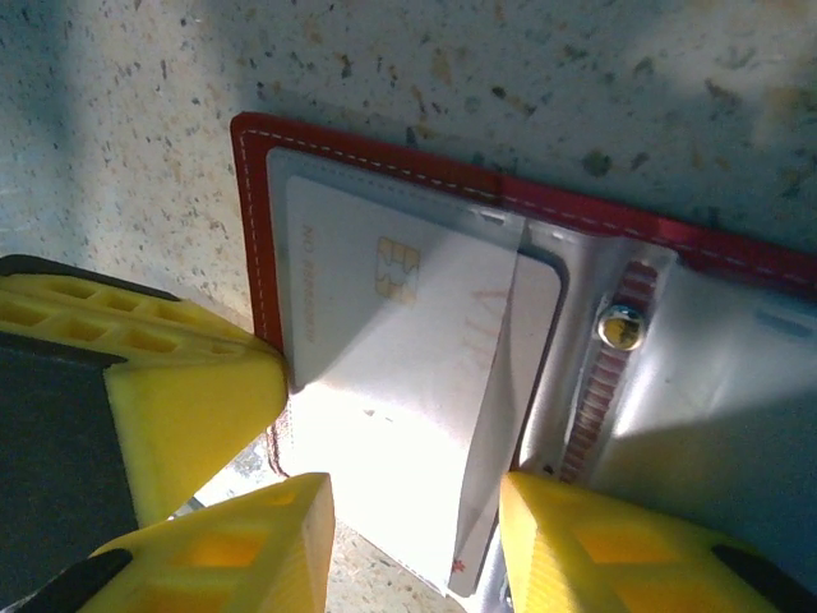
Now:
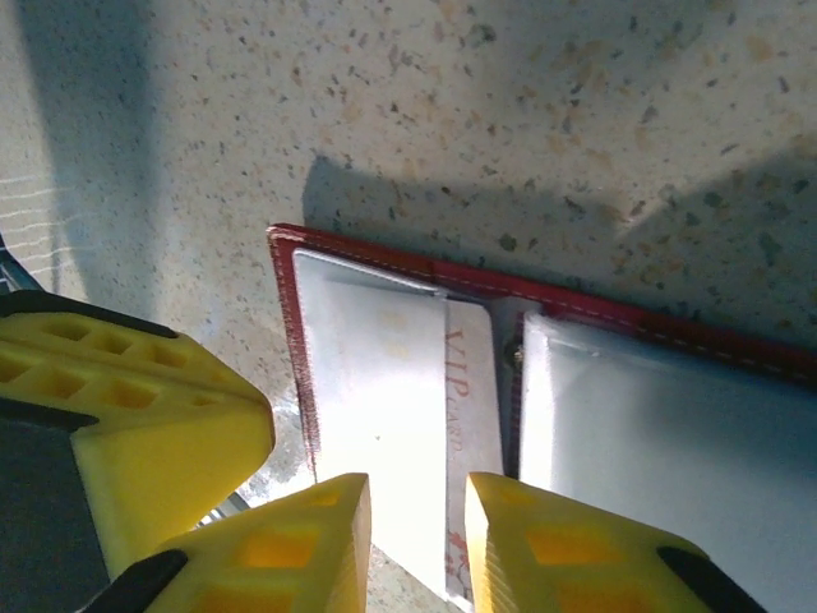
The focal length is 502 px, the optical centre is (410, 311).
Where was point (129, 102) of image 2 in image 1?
[35, 19]
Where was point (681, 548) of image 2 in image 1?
on the gripper
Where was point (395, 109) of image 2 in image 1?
out of view
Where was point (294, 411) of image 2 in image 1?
hidden
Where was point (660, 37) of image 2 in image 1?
out of view
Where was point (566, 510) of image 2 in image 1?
on the gripper
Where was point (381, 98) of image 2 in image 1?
out of view
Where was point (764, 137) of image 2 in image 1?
out of view
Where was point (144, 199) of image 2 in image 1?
[67, 152]
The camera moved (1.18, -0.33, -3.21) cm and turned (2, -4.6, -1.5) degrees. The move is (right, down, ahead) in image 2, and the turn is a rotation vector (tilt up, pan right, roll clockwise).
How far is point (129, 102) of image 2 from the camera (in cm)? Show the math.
Match in image 1: (35, 19)
Lens distortion: small
Corrected for the turn = (35, 19) rotated by (-2, 4.6, 1.5) degrees = (107, 48)
Parallax in y = 48 − 102 = -54 px
Pixels from centre = 48 − 311 = -263 px
Depth = (focal length × move down − pixels from centre × move ahead) / parallax = (502 × (-0.33) − (-263) × (-3.21)) / (-54) = (-165.66 − 844.23) / (-54) = -1009.89 / (-54) = 18.7 cm
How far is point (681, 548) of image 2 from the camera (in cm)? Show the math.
Match in image 1: it moves with the camera, so can't triangulate
Depth by eye ≈ 6.2 cm
